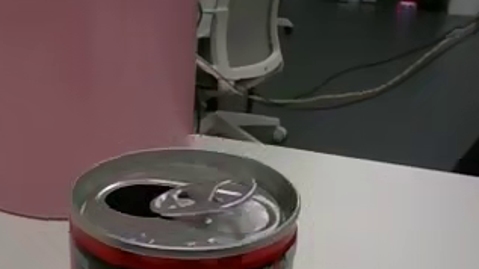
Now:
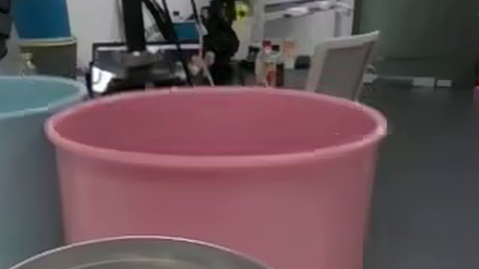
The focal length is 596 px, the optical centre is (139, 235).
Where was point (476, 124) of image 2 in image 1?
[396, 36]
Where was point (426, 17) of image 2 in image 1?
out of view
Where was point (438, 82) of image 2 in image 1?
out of view
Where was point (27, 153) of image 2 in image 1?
out of view
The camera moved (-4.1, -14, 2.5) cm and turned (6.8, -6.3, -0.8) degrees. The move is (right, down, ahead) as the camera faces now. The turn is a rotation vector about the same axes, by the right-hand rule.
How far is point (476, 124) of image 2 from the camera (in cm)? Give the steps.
In image 1: (396, 36)
Lens distortion: too large to triangulate
Estimated depth ≈ 466.3 cm
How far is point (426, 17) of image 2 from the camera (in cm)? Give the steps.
In image 1: out of view, so can't triangulate
Estimated depth ≈ 599.5 cm
